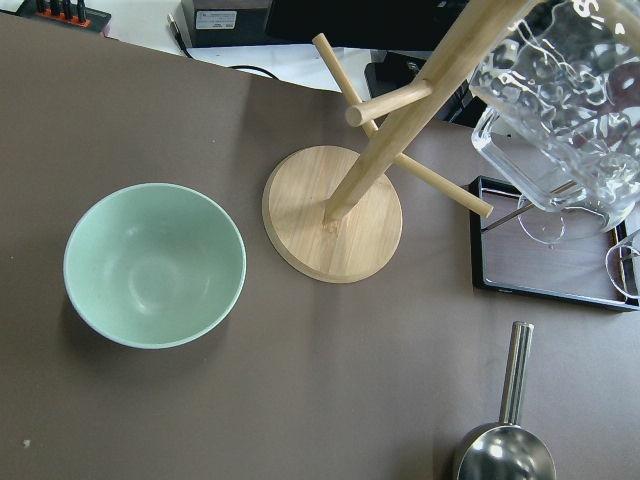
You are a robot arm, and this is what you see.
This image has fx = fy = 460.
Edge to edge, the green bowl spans 13.3 centimeters.
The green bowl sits 40.2 centimeters from the camera.
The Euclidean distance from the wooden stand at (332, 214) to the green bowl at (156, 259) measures 16.8 centimeters.
